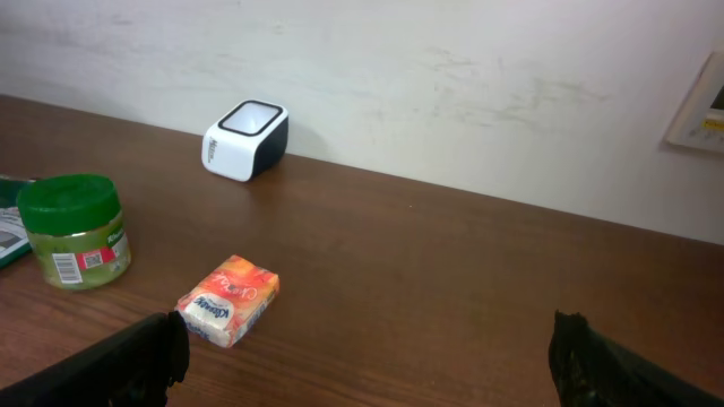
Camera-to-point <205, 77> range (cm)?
62.9 cm

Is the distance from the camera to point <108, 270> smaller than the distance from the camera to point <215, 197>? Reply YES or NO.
YES

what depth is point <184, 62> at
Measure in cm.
62.4 cm

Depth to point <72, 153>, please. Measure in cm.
54.9 cm

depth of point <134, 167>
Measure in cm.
53.5 cm

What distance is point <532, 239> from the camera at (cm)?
51.2 cm

